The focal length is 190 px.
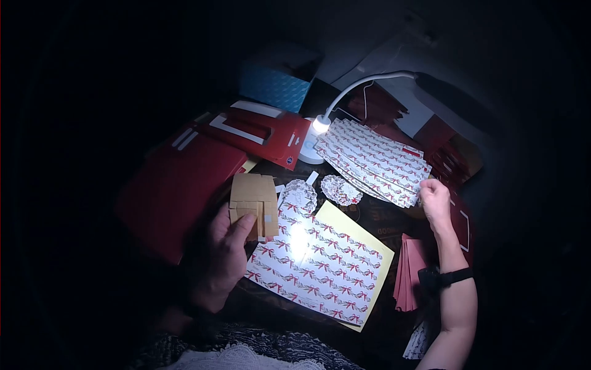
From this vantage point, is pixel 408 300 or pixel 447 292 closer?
pixel 447 292

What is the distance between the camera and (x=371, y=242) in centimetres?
40.1

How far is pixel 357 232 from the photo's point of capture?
404mm

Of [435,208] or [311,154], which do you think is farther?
[311,154]

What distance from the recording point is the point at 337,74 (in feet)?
2.31

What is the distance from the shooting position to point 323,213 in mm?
400

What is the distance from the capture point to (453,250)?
0.25 metres

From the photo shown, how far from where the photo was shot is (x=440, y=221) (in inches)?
11.50

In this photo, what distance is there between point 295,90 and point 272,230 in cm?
39.1

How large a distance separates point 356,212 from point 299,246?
0.551 feet

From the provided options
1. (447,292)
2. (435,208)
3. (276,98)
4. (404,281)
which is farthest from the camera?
(276,98)

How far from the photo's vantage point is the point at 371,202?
47.1 cm

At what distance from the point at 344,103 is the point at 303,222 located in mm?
503

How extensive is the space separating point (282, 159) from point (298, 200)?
0.301 feet

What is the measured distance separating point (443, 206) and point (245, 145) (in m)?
0.42

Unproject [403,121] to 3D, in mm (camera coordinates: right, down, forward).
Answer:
(412, -280, 729)

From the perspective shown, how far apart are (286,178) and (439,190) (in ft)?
1.09

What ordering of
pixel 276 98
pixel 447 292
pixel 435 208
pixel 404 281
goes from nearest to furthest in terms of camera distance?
pixel 447 292
pixel 435 208
pixel 404 281
pixel 276 98

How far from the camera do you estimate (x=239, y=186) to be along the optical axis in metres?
0.28

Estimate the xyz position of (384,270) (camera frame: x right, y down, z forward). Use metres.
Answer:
(0.169, 0.193, 0.376)

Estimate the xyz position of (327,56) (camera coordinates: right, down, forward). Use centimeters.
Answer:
(7.2, -52.9, 64.8)

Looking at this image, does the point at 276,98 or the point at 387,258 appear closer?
the point at 387,258

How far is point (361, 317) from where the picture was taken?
30.2 cm
